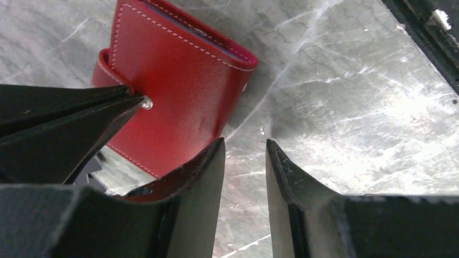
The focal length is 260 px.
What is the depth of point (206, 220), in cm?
9.6
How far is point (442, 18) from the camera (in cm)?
10.8
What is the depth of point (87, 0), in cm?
14.8
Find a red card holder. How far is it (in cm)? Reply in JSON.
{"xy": [180, 64], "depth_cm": 13.0}
